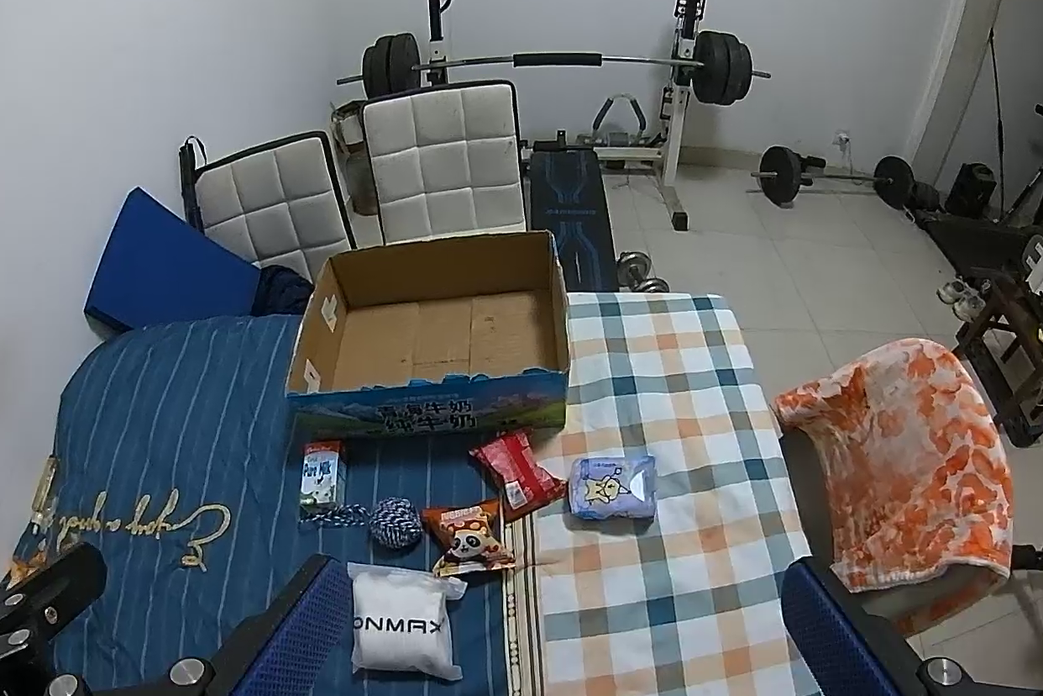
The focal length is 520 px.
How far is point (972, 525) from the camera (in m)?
0.484
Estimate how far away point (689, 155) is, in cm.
228.8
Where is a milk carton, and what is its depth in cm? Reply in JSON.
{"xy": [320, 473], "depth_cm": 55.8}
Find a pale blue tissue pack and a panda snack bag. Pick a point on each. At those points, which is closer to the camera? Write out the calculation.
Pale blue tissue pack: pixel (614, 488), depth ≈ 56.3 cm
Panda snack bag: pixel (471, 536), depth ≈ 51.0 cm
Compare the depths: 51.0 < 56.3
Closer: panda snack bag
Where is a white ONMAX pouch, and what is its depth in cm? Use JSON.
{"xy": [402, 627], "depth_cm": 45.2}
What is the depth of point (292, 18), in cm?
118.5
